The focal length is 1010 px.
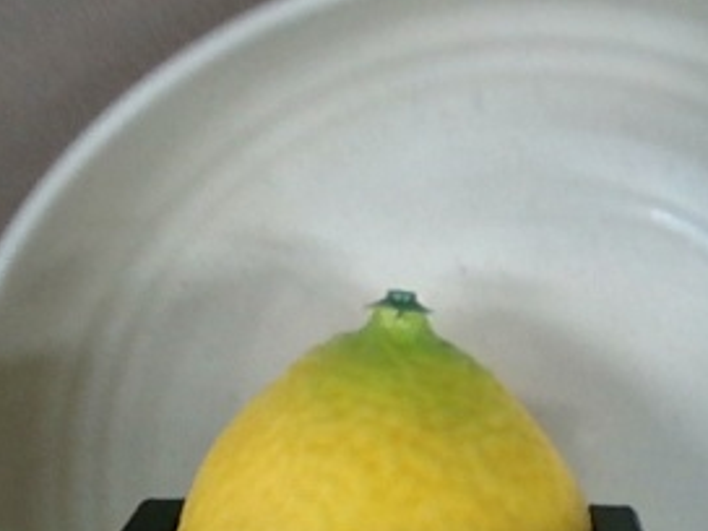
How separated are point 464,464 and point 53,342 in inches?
2.97

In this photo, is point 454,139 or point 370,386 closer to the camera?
point 370,386

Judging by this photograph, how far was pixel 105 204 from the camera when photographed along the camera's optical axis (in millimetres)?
160

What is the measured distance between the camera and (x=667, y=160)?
16.1 centimetres

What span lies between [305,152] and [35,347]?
2.11 inches

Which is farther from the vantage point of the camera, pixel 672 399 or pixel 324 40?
pixel 672 399

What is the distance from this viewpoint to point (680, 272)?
0.17m

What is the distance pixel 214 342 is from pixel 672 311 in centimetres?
7.9

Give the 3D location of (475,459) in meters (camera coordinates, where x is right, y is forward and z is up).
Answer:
(0.016, 0.132, -0.025)

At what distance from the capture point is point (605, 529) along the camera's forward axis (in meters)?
0.15

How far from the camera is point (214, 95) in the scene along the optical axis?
15.3cm

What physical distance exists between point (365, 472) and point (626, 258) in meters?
0.07

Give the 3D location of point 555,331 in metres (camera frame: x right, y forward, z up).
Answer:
(0.035, 0.173, -0.011)

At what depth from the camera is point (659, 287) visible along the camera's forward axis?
16.9cm

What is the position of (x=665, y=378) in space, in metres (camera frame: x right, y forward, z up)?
(0.054, 0.173, -0.020)

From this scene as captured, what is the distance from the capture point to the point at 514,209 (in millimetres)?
168

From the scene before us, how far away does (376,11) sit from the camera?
14.7 cm

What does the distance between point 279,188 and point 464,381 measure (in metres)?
0.05

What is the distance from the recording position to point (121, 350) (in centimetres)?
17.6

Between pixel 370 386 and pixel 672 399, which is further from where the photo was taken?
pixel 672 399

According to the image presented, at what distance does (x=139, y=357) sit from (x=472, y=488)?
71mm
